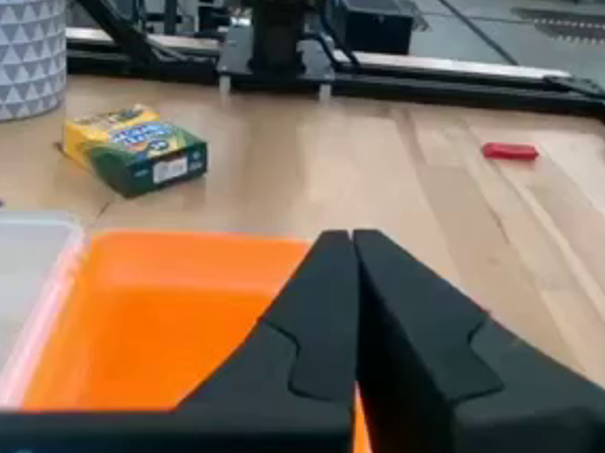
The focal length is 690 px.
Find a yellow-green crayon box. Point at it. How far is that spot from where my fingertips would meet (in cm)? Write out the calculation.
Where the fingertips would meet: pixel (362, 270), depth ≈ 10.9 cm
Yellow-green crayon box: pixel (137, 149), depth ≈ 51.1 cm
Forward = object depth - fingertip depth = 51.1 - 10.9 = 40.2 cm
Right of the fingertips ≈ -12.7 cm
Down from the fingertips ≈ -2.1 cm
Distance = √(forward² + right² + down²) = √(40.2² + (-12.7)² + (-2.1)²) = 42.2 cm
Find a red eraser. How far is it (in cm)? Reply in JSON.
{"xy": [520, 152], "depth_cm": 64.0}
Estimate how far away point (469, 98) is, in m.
0.768
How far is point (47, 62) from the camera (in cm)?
62.0
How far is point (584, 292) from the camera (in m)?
0.441
